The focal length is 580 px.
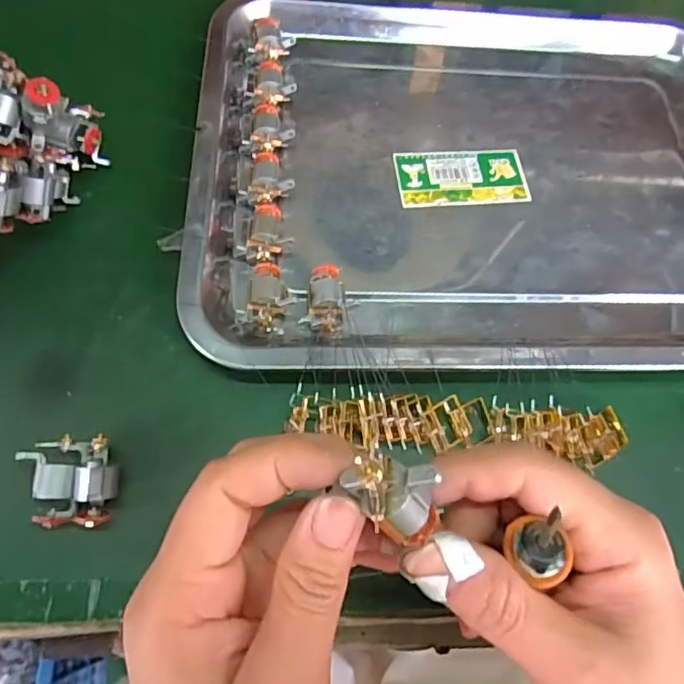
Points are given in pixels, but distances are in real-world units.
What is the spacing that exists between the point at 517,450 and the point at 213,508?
0.09 m

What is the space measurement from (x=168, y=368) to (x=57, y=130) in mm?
132

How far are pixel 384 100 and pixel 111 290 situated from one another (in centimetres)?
20.3

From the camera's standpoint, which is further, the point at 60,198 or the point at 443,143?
the point at 443,143

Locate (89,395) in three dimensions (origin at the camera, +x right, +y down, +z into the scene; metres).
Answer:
(-0.118, 0.024, 0.278)

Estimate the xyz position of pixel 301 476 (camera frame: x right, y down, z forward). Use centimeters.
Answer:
(-1.1, 3.6, 16.6)

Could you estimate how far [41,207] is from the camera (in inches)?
11.13

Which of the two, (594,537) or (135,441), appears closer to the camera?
(594,537)

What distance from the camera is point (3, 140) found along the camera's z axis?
0.916 feet

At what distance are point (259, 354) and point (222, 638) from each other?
0.427 ft

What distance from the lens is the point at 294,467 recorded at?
16.6 cm

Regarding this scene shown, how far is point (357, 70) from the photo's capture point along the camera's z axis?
36.5cm

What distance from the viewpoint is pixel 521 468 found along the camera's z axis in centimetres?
17.7

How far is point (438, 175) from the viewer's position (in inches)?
13.33

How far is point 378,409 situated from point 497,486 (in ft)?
0.32

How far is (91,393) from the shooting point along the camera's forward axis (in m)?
0.28

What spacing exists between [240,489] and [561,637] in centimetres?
9.5

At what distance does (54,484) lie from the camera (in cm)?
25.0

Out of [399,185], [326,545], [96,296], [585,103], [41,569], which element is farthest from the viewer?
[585,103]

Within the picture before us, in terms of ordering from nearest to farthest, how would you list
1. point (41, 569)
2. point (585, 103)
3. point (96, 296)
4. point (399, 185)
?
point (41, 569), point (96, 296), point (399, 185), point (585, 103)

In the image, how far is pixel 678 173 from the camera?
1.155 feet

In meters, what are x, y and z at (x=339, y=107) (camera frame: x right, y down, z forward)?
(-0.002, -0.149, 0.351)

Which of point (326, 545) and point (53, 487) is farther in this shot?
point (53, 487)
